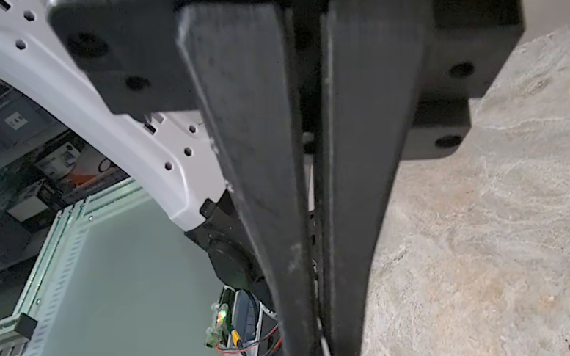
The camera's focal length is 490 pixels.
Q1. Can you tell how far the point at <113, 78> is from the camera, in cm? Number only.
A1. 11.8

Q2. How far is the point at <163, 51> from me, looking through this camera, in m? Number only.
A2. 0.109

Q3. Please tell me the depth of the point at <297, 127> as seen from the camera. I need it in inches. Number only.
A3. 3.7

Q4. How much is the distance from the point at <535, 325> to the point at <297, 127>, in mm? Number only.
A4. 338

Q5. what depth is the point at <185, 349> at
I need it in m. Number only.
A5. 0.536

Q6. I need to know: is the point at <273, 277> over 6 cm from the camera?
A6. yes

